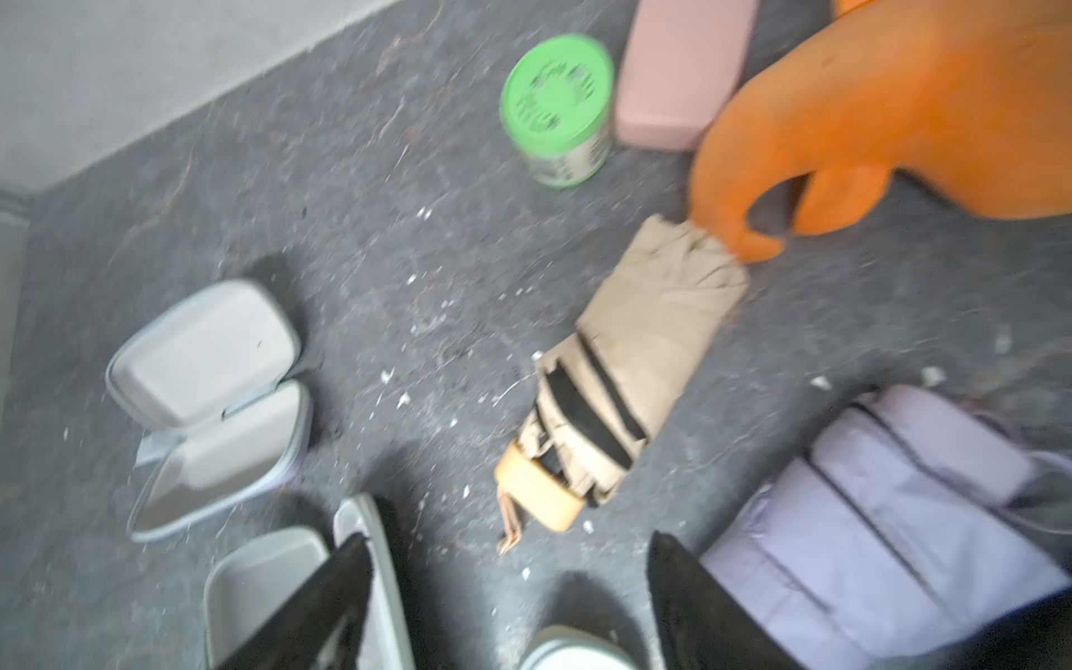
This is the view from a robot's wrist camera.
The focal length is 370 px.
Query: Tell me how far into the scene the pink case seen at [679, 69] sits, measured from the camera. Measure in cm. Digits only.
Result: 22
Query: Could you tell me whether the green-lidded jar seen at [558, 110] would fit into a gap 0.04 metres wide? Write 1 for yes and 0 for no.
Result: 0
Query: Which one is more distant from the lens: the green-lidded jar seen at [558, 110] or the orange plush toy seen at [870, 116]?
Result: green-lidded jar
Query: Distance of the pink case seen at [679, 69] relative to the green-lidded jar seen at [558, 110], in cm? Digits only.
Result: 8
